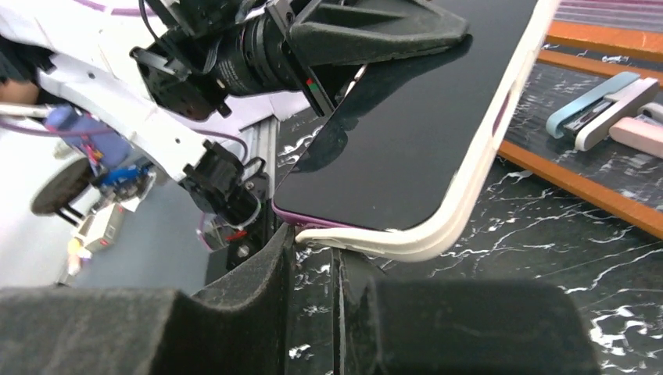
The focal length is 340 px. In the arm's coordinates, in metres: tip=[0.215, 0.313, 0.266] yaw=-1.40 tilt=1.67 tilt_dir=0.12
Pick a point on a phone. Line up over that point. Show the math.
Phone: at (407, 133)
Where the gripper would land: (314, 231)
Gap right in the image ≈ 0.052 m
Gap up in the image ≈ -0.001 m
Image right, in the arm's axes = (cos(yaw), sin(yaw)) = (cos(-1.40), sin(-1.40)) = (0.170, -0.985)
Image up, in the arm's axes = (-sin(yaw), cos(yaw)) = (0.985, 0.170)
Move = gap right · image right + gap up · image up = 0.052 · (0.170, -0.985) + (-0.001) · (0.985, 0.170) = (0.008, -0.051) m
Goal = tip + move = (0.215, 0.313) + (0.008, -0.051) = (0.223, 0.262) m
Length of the move = √(0.008² + (-0.051)²) = 0.052 m
Already lined up (within 0.02 m)? 0.052 ≥ 0.02, so no
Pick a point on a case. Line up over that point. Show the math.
Case: at (438, 230)
Where the gripper would land: (314, 231)
Gap right in the image ≈ 0.052 m
Gap up in the image ≈ -0.042 m
Image right, in the arm's axes = (cos(yaw), sin(yaw)) = (cos(-1.40), sin(-1.40)) = (0.170, -0.985)
Image up, in the arm's axes = (-sin(yaw), cos(yaw)) = (0.985, 0.170)
Move = gap right · image right + gap up · image up = 0.052 · (0.170, -0.985) + (-0.042) · (0.985, 0.170) = (-0.033, -0.058) m
Goal = tip + move = (0.215, 0.313) + (-0.033, -0.058) = (0.182, 0.255) m
Length of the move = √((-0.033)² + (-0.058)²) = 0.067 m
Already lined up (within 0.02 m)? 0.067 ≥ 0.02, so no
